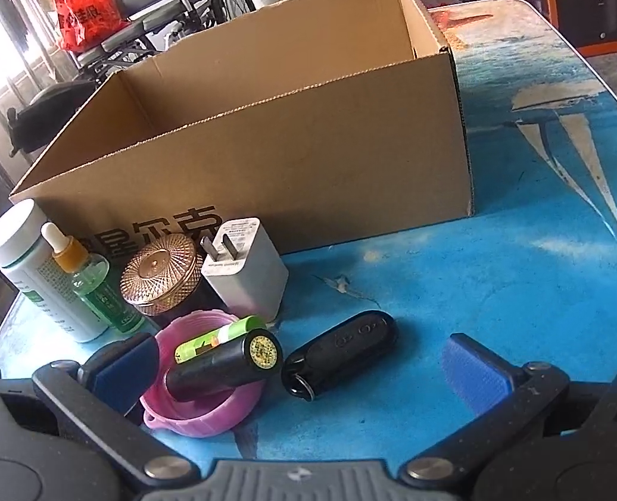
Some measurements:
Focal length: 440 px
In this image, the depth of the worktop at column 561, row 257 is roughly 22 centimeters.
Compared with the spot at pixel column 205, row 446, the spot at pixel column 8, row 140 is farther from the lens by 119 centimeters.
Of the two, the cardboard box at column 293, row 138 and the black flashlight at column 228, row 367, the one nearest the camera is the black flashlight.
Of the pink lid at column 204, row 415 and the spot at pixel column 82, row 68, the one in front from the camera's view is the pink lid at column 204, row 415.
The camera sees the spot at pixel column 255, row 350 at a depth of 19 centimeters.
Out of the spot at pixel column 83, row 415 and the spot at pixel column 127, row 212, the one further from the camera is the spot at pixel column 127, row 212.
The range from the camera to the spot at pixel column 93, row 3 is 120 centimeters.
